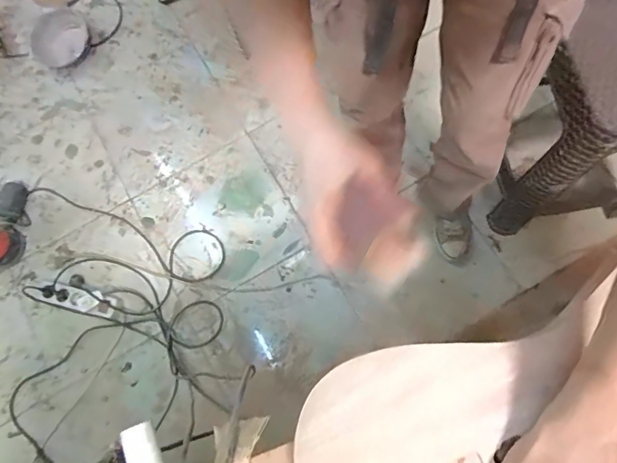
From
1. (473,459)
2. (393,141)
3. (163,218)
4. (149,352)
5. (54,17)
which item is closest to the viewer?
(473,459)

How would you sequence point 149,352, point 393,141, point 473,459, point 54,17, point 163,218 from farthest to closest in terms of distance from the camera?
point 54,17 > point 163,218 > point 149,352 > point 393,141 > point 473,459

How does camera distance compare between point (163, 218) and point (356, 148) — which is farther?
point (163, 218)

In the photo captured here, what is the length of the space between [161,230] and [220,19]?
0.71m

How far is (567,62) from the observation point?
77.5cm

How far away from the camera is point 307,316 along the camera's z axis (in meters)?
1.13

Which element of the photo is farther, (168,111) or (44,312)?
(168,111)

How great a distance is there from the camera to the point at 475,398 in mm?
374

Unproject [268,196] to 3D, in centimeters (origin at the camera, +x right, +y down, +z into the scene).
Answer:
(-11.3, -9.8, 122.3)

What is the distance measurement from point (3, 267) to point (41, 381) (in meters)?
0.34

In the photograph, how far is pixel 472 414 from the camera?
37.2cm

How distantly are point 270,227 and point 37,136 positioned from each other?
774 mm

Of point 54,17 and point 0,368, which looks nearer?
point 0,368

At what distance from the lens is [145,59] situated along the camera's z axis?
1.40m

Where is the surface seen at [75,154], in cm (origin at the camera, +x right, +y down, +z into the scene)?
(-70.8, -23.5, 131.3)

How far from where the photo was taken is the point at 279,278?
3.814 ft

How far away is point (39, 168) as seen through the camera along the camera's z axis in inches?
50.80

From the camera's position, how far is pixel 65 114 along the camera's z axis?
1.34 metres

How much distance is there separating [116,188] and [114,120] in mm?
220

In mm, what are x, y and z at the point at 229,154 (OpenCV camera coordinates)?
(-232, -229, 1276)

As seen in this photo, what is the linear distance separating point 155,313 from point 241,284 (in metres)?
0.24

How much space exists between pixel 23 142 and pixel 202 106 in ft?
1.80

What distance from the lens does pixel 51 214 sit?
49.46 inches
